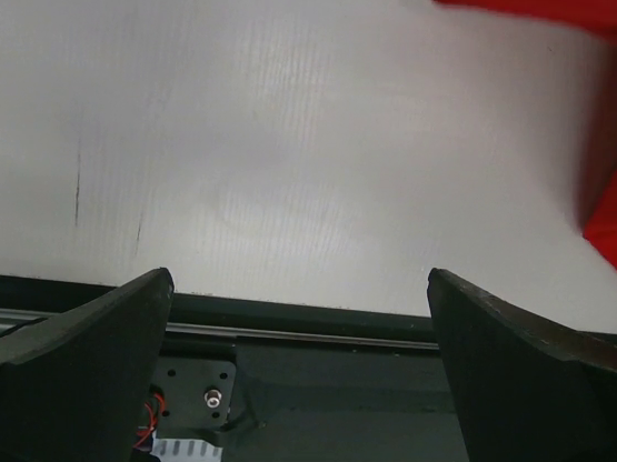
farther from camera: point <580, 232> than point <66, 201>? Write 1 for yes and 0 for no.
1

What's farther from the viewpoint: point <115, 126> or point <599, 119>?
That's point <599, 119>.

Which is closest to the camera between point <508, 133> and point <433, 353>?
Point <508, 133> is in front.

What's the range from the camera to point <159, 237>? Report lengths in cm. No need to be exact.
Roughly 30 cm.

